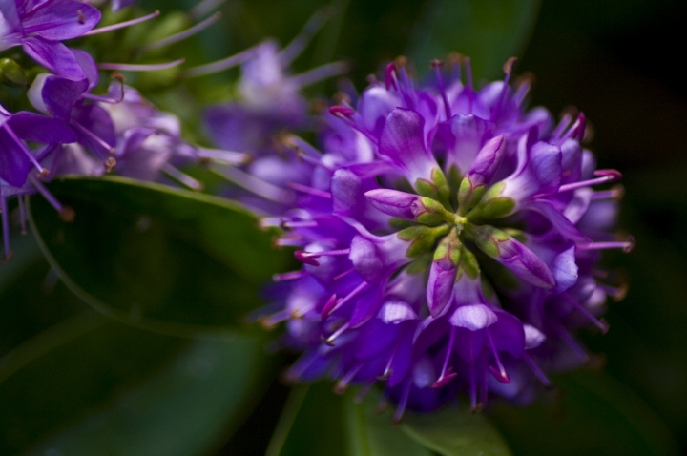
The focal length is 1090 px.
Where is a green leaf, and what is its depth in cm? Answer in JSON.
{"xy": [157, 254], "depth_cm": 13.4}
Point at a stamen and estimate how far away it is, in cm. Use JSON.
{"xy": [140, 67], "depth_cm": 12.5}
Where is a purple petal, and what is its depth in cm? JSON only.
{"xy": [406, 144], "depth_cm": 11.5}
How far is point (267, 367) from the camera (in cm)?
15.7
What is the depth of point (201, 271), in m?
0.139
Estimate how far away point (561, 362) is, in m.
0.129
